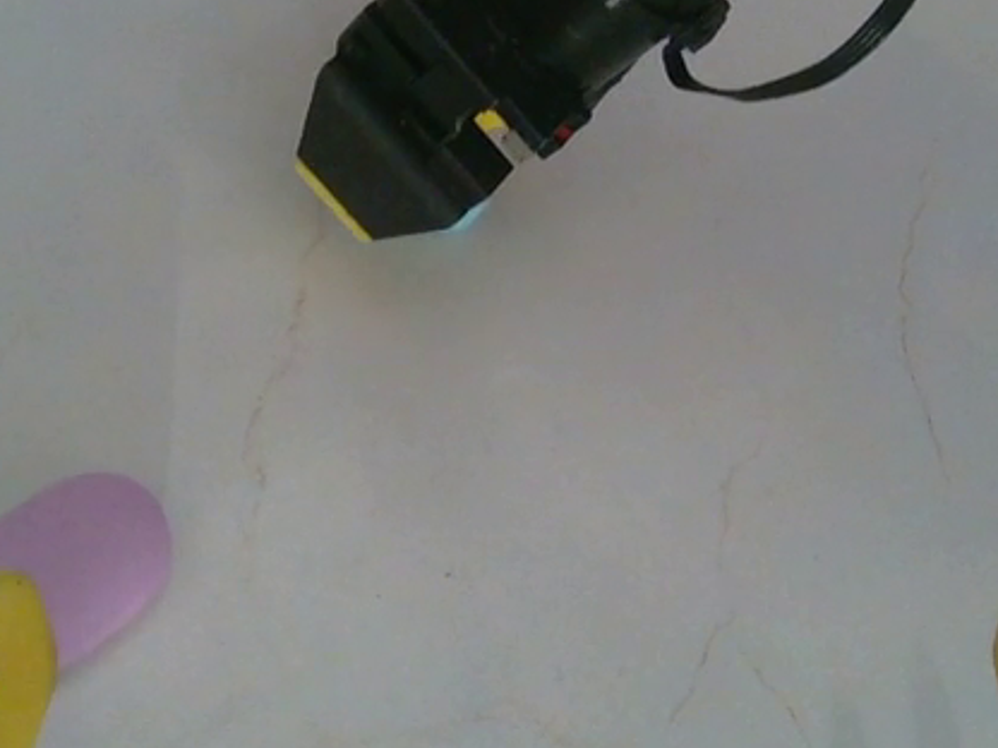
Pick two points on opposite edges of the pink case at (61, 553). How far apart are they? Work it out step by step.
Physical size ≈ 4.4 cm
Edges: (19, 505), (125, 626)
Size in the image = sqrt((125 - 19)^2 + (626 - 505)^2) = 161 px
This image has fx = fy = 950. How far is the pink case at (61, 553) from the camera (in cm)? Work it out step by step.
Distance = focal length * physical size / size in the image = 950 * 4.4 / 161 = 26.0 cm
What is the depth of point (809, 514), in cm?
34.8
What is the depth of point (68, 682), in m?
0.249
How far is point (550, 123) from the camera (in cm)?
26.8
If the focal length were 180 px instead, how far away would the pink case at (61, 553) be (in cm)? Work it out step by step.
Distance = focal length * physical size / size in the image = 180 * 4.4 / 161 = 4.9 cm
